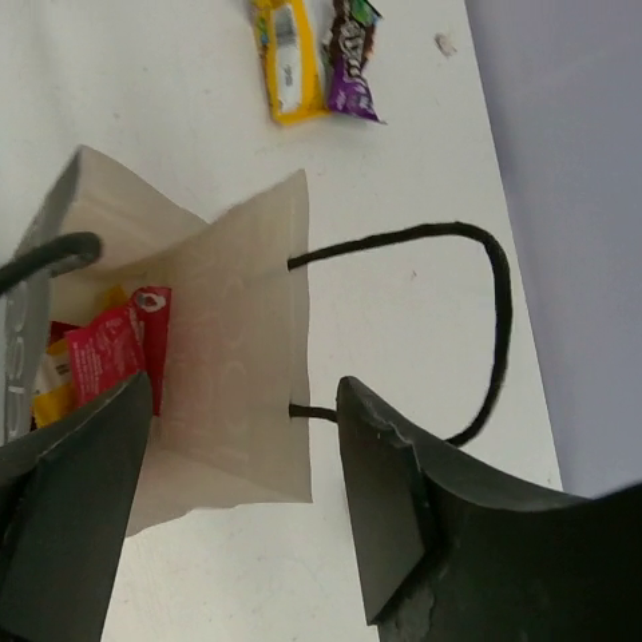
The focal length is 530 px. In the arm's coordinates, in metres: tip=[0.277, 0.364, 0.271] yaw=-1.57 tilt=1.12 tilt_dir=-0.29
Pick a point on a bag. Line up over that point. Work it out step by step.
Bag: pixel (242, 355)
Going straight down, the gripper lands at: (78, 398)
Gap right in the picture ~ 0.033 m
Gap up in the picture ~ 0.016 m
Picture right, in the arm's axes = (cos(yaw), sin(yaw)) = (cos(-1.57), sin(-1.57)) = (0.001, -1.000)
Picture up, in the arm's axes = (-sin(yaw), cos(yaw)) = (1.000, 0.001)
Move = gap right * picture right + gap up * picture up = 0.033 * (0.001, -1.000) + 0.016 * (1.000, 0.001) = (0.016, -0.033) m
Goal = tip + move = (0.277, 0.364) + (0.016, -0.033) = (0.293, 0.331) m
Length of the move = sqrt(0.016**2 + (-0.033)**2) = 0.037 m
Lined up already (within 0.02 m)? 0.037 >= 0.02, so no
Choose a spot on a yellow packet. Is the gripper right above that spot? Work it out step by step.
Yellow packet: pixel (284, 32)
Going straight down, the gripper lands at: (78, 398)
Gap right in the picture ~ 0.135 m
Gap up in the picture ~ 0.300 m
Picture right, in the arm's axes = (cos(yaw), sin(yaw)) = (cos(-1.57), sin(-1.57)) = (0.001, -1.000)
Picture up, in the arm's axes = (-sin(yaw), cos(yaw)) = (1.000, 0.001)
Move = gap right * picture right + gap up * picture up = 0.135 * (0.001, -1.000) + 0.300 * (1.000, 0.001) = (0.300, -0.135) m
Goal = tip + move = (0.277, 0.364) + (0.300, -0.135) = (0.577, 0.229) m
Length of the move = sqrt(0.300**2 + (-0.135)**2) = 0.329 m
Lined up (within 0.02 m)? 0.329 >= 0.02, so no
